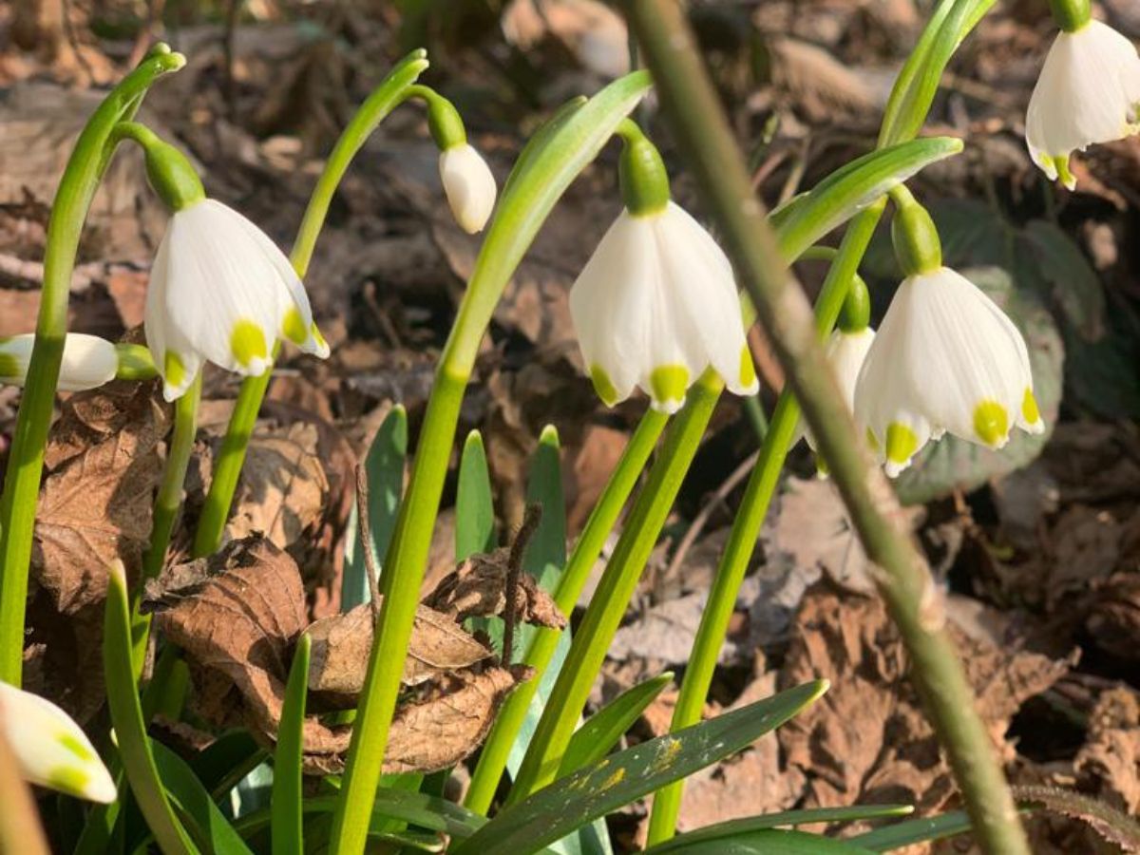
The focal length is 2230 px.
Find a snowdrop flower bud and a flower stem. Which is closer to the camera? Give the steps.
Snowdrop flower bud: pixel (656, 296), depth ≈ 24.4 cm
Flower stem: pixel (751, 520), depth ≈ 28.6 cm
Depths: 24.4 < 28.6
Closer to the camera: snowdrop flower bud
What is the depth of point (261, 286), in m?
0.252
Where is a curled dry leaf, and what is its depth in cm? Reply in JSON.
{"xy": [97, 489], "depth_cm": 30.5}
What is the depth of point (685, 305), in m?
0.244
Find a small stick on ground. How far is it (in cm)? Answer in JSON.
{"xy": [514, 572], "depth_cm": 27.6}
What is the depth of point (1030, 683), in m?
0.385
